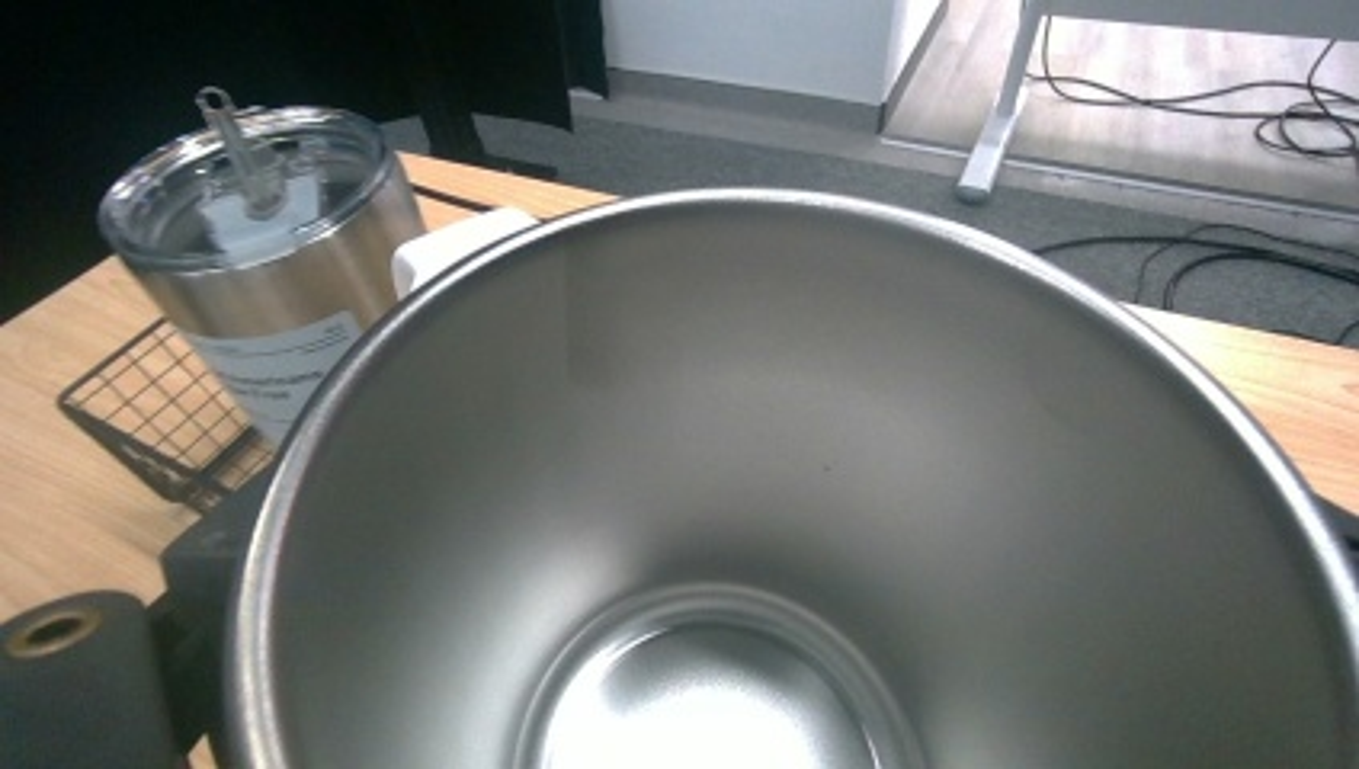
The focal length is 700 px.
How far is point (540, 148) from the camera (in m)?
1.792
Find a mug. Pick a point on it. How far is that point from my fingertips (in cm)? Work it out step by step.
Where the fingertips would meet: at (733, 424), depth ≈ 11.2 cm
Mug: at (254, 241), depth ≈ 19.5 cm
Forward = object depth − fingertip depth = 19.5 − 11.2 = 8.3 cm
Right of the fingertips ≈ -12.8 cm
Down from the fingertips ≈ -4.7 cm
Total distance = √(forward² + right² + down²) = √(8.3² + (-12.8)² + (-4.7)²) = 16.0 cm
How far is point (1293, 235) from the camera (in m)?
1.380
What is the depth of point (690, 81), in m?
1.858
